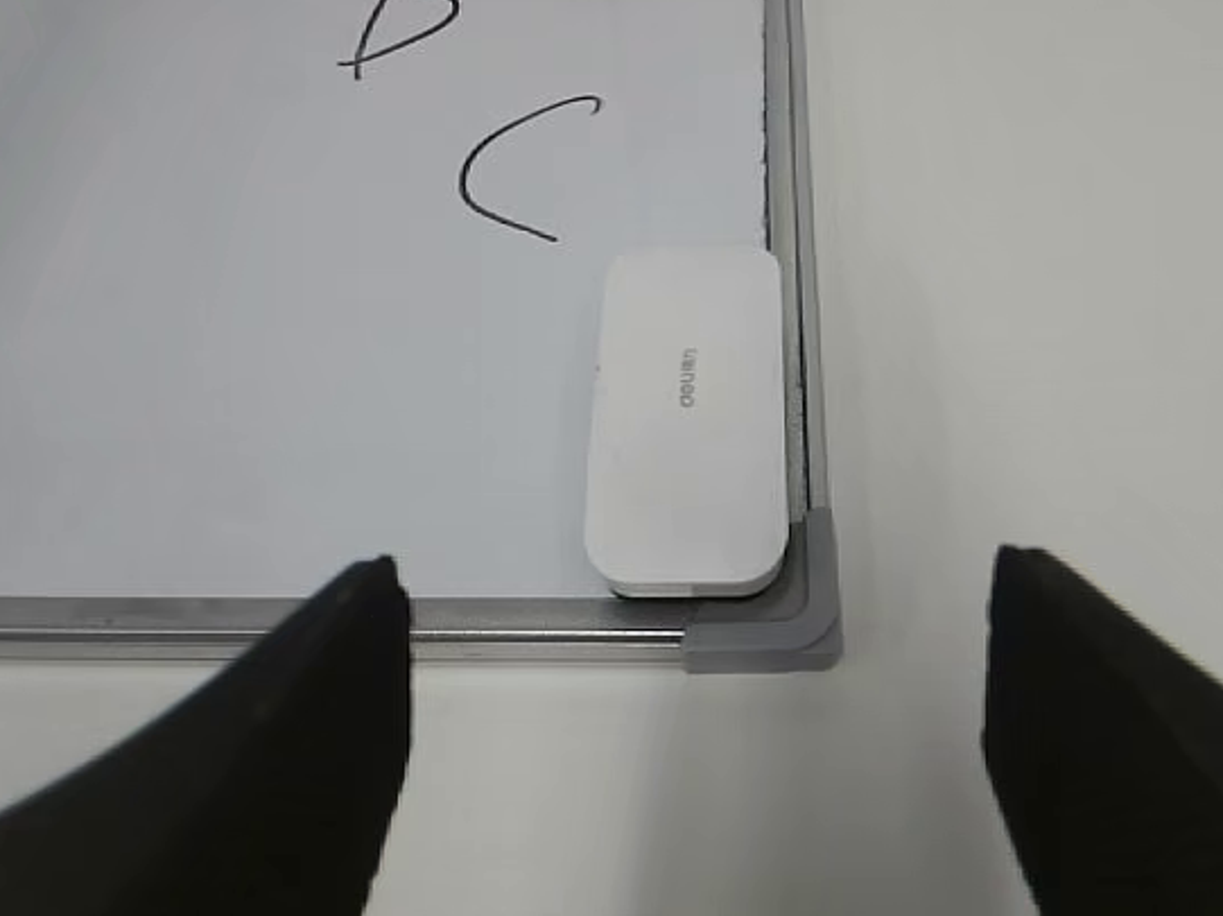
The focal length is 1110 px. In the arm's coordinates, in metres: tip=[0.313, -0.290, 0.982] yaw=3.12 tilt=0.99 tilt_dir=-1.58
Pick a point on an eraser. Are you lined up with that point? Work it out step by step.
Eraser: at (692, 421)
Going straight down, the gripper lands at: (700, 910)
Offset right in the image ~ 0.001 m
Offset up in the image ~ 0.137 m
Image right, in the arm's axes = (cos(yaw), sin(yaw)) = (cos(3.12), sin(3.12)) = (-1.000, 0.022)
Image up, in the arm's axes = (-sin(yaw), cos(yaw)) = (-0.022, -1.000)
Move = offset right * image right + offset up * image up = 0.001 * (-1.000, 0.022) + 0.137 * (-0.022, -1.000) = (-0.004, -0.137) m
Target = tip + move = (0.313, -0.290) + (-0.004, -0.137) = (0.309, -0.427) m
Distance to move = sqrt((-0.004)**2 + (-0.137)**2) = 0.137 m
Lined up (within 0.02 m)? 0.137 >= 0.02, so no
